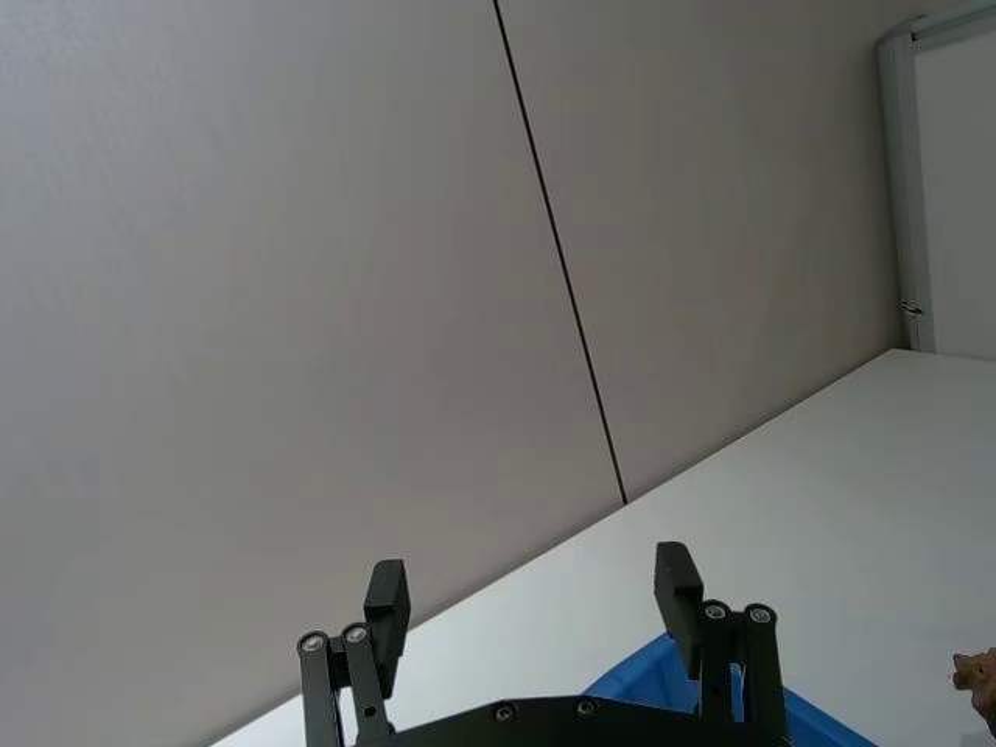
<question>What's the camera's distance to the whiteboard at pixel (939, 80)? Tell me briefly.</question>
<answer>Roughly 611 millimetres.</answer>
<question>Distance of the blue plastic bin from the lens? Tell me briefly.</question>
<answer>331 millimetres, roughly.</answer>
